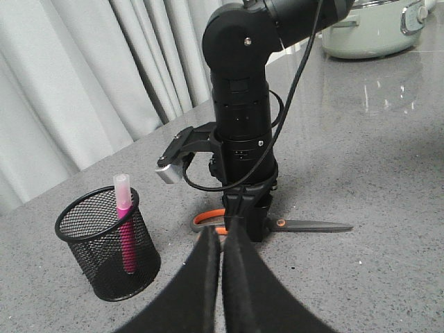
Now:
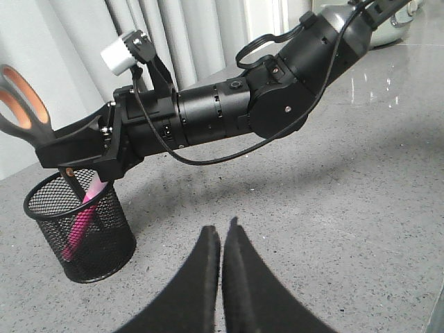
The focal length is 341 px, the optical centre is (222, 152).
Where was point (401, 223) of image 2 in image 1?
[419, 236]
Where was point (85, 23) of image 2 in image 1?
[102, 48]
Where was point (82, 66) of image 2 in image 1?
[101, 90]
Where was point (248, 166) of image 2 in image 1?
hidden
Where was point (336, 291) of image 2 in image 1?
[355, 307]
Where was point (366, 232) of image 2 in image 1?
[384, 246]
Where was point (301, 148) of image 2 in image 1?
[315, 162]
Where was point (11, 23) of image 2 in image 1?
[33, 53]
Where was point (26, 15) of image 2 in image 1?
[46, 45]
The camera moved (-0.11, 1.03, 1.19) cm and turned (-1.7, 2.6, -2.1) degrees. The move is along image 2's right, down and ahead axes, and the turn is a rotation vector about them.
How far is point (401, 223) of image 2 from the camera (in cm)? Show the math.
Match in image 1: (419, 236)
Lens distortion: small
With the camera's turn undone = (419, 236) rotated by (1.7, -2.6, 2.1) degrees = (395, 230)
Parallax in y = 230 - 223 = 7 px, too small to triangulate
Depth: about 36.4 cm
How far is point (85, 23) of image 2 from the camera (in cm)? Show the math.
Match in image 1: (102, 48)
Lens distortion: small
With the camera's turn undone = (102, 48) rotated by (1.7, -2.6, 2.1) degrees = (87, 30)
Parallax in y = 30 - 23 = 7 px, too small to triangulate
Depth: about 67.0 cm
